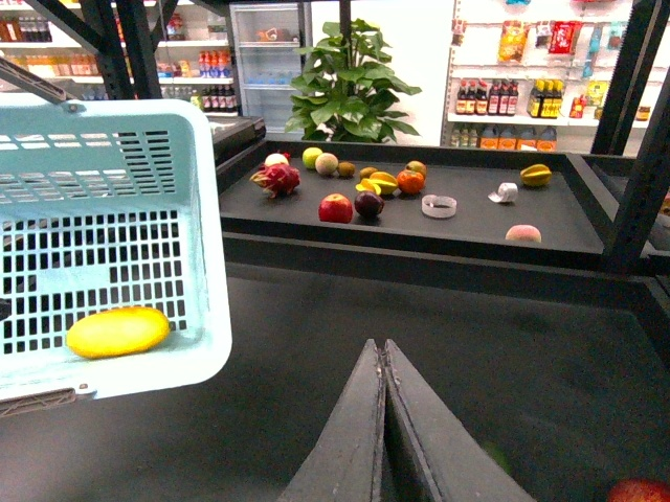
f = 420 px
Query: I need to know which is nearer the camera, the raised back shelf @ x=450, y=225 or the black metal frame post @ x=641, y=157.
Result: The black metal frame post.
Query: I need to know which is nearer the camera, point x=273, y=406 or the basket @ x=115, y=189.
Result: The basket @ x=115, y=189.
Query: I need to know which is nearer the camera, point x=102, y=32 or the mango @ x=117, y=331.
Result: The mango @ x=117, y=331.
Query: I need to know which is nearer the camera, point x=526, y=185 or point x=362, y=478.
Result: Point x=362, y=478.
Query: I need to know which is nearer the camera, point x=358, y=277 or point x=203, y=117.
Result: Point x=203, y=117.
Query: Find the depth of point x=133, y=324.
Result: 48.7 cm.
